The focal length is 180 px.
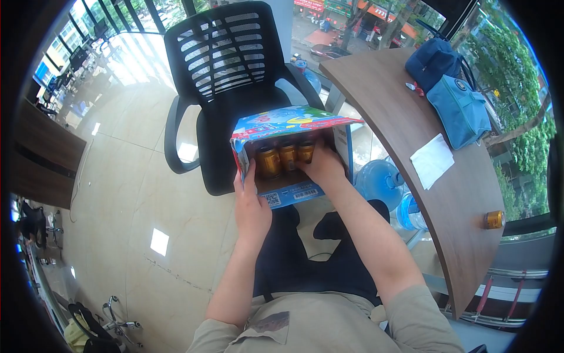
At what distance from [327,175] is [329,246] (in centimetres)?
75.2

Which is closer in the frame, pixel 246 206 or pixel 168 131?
pixel 246 206

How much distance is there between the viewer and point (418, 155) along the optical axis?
36.6 centimetres

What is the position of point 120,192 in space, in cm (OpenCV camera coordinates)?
(-141.4, 11.8, 104.7)

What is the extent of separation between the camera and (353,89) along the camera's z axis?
40.5cm

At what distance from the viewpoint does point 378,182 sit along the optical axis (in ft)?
2.527

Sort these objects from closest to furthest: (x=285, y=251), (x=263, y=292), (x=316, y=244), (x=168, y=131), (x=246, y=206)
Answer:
(x=246, y=206), (x=263, y=292), (x=285, y=251), (x=168, y=131), (x=316, y=244)

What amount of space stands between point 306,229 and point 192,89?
35.99 inches

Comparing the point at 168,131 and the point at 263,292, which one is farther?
the point at 168,131

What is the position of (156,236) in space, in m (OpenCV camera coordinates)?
(-0.914, 0.408, 0.989)

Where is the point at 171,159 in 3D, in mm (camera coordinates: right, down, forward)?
(-418, -71, 559)

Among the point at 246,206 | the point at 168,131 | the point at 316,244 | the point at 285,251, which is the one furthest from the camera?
the point at 316,244

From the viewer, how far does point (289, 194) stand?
1.466 ft

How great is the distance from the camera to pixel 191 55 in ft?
1.629

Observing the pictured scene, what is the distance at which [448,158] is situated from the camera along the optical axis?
37.1cm

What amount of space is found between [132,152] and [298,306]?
1.640 m

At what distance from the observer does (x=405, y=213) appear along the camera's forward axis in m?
0.979

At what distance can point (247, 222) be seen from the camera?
0.359 metres

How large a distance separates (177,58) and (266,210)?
2.098 ft

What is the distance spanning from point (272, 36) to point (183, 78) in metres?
0.379

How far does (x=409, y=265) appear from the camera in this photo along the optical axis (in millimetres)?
248

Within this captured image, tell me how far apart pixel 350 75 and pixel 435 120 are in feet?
1.022

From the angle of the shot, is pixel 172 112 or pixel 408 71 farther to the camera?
pixel 172 112
